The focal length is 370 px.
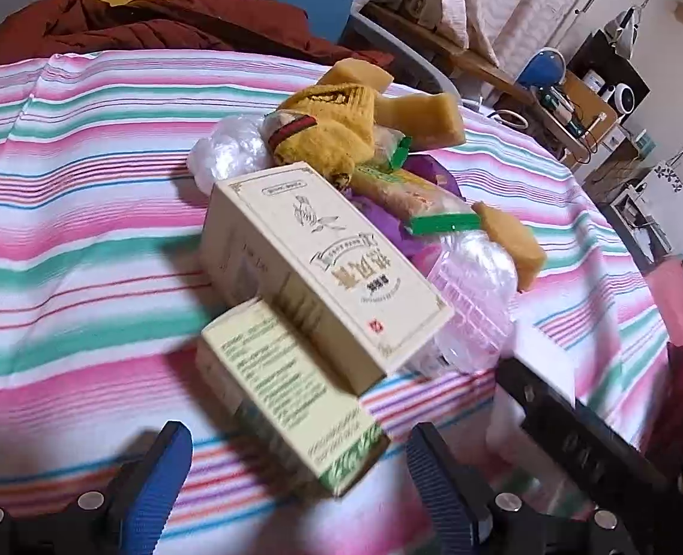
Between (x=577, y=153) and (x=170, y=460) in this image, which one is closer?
(x=170, y=460)

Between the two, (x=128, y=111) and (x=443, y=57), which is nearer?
(x=128, y=111)

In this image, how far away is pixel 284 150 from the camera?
18.7cm

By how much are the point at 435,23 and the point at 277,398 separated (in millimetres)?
1288

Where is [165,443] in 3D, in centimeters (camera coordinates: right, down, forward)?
(-5.0, 4.7, 8.8)

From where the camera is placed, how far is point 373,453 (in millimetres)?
112

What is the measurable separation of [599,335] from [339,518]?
0.29 metres

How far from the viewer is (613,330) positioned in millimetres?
274

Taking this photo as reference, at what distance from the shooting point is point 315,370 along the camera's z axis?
12.0 centimetres

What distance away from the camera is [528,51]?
4.384 feet

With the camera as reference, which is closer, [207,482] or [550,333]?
[207,482]

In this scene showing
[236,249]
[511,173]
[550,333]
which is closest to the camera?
[236,249]

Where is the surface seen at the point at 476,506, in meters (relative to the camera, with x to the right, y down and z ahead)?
(0.033, 0.051, 0.069)

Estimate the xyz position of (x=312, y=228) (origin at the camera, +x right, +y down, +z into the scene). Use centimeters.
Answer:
(-1.0, -1.8, 13.6)

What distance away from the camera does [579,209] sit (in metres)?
0.47

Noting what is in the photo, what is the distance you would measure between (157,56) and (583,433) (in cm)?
42.9

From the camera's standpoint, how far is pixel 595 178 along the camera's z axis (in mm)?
1962

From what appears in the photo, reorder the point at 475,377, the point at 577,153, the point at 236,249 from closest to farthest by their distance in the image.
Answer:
the point at 236,249 → the point at 475,377 → the point at 577,153

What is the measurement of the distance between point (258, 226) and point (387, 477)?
113 mm

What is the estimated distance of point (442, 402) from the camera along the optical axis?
0.17 meters

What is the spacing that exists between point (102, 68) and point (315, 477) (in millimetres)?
368

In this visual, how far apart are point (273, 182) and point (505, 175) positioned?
1.258 ft

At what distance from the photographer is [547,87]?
1.49 metres
